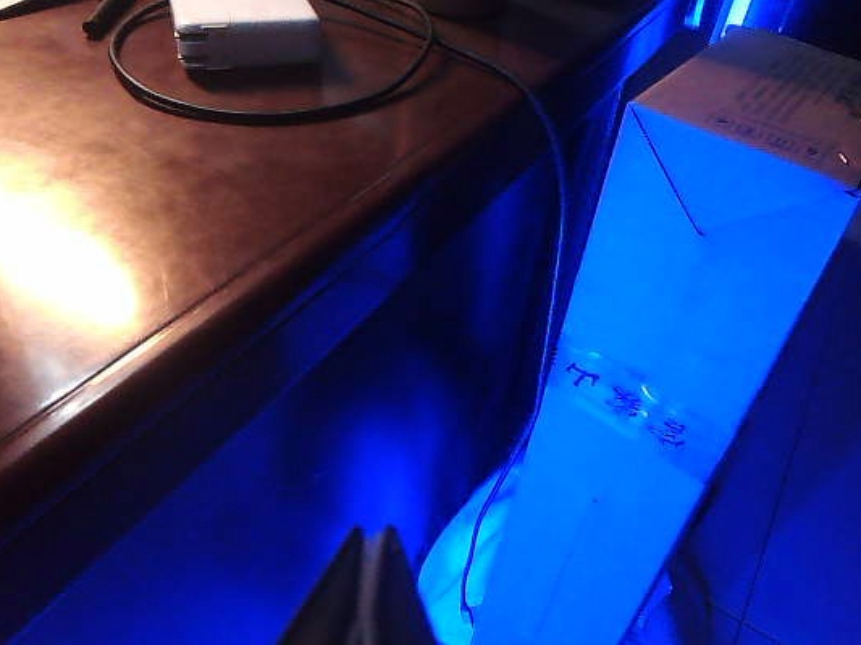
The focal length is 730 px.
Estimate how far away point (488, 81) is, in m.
0.439
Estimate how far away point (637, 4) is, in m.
0.573
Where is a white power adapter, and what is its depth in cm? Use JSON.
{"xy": [231, 21], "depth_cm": 40.5}
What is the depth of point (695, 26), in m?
0.707
